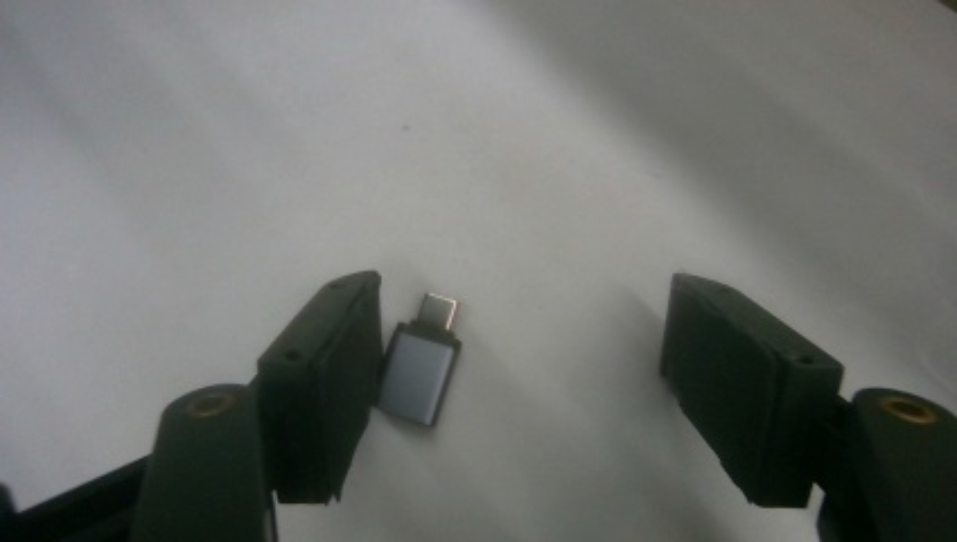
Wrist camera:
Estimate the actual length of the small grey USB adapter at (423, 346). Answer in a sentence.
Physically, the small grey USB adapter at (423, 346) is about 1.1in in length.
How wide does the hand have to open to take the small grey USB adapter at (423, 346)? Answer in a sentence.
The true width of the small grey USB adapter at (423, 346) is 0.6in.
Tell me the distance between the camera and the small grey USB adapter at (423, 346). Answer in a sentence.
From the viewpoint of this photo, the small grey USB adapter at (423, 346) is 4.0in away.
